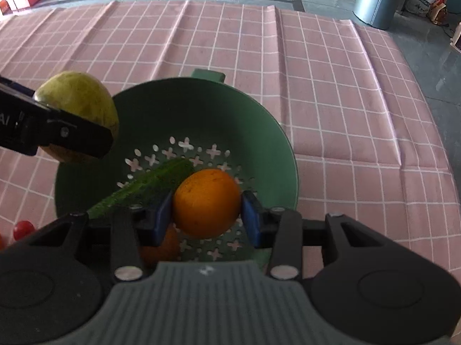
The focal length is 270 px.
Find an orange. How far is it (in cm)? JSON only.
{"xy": [206, 203], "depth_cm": 12.3}
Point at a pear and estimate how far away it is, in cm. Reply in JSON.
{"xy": [80, 104], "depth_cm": 14.1}
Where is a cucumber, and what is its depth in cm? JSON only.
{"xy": [148, 185], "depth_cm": 20.3}
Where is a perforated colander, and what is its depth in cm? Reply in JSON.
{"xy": [275, 136], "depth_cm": 22.1}
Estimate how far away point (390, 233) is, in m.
0.23
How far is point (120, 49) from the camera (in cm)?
40.9
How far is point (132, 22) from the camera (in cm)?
45.7
